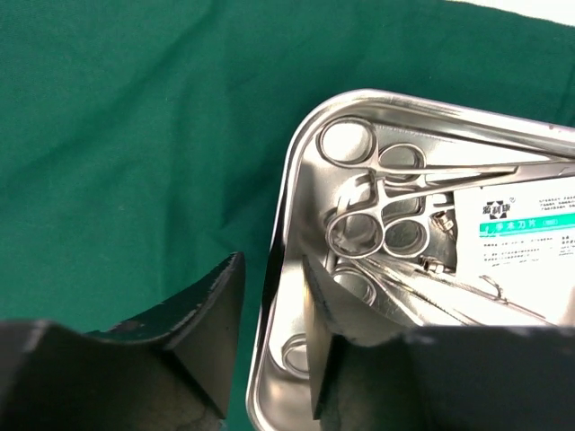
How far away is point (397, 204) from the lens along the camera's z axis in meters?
0.175

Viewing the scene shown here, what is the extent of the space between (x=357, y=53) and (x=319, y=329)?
0.451 feet

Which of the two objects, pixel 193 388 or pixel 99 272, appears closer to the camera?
pixel 193 388

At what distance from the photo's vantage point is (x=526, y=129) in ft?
0.541

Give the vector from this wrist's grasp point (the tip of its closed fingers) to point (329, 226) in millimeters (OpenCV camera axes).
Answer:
(27, -14, 27)

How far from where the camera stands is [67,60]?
16.0 centimetres

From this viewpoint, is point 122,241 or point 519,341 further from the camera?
point 122,241

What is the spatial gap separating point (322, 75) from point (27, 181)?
15.2cm

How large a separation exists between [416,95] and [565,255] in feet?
0.378

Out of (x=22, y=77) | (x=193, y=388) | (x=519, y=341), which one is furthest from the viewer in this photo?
(x=22, y=77)

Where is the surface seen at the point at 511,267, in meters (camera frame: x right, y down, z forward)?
(0.118, 0.025, 0.183)

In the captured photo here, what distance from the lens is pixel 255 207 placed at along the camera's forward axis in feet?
0.584

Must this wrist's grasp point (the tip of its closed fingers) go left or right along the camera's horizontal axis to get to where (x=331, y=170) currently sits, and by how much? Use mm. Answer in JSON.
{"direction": "right", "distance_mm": 27}

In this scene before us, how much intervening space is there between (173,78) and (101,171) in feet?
0.187

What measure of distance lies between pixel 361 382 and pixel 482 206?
160mm

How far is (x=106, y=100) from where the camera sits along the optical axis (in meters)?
0.164

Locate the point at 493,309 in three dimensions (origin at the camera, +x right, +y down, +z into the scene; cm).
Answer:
(11.1, 4.8, 18.7)

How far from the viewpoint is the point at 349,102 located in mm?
159

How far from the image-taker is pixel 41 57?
0.522 ft

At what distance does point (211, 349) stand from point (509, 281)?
0.560 ft

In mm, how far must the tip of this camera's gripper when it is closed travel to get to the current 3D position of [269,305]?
37

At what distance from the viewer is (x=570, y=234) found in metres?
0.179

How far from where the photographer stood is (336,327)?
0.238 ft

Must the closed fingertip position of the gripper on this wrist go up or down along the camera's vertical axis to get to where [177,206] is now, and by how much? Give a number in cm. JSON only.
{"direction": "up", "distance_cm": 2.3}

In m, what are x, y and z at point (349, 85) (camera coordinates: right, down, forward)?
(0.030, -0.063, 0.166)

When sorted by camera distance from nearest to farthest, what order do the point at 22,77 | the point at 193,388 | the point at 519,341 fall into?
the point at 519,341 → the point at 193,388 → the point at 22,77
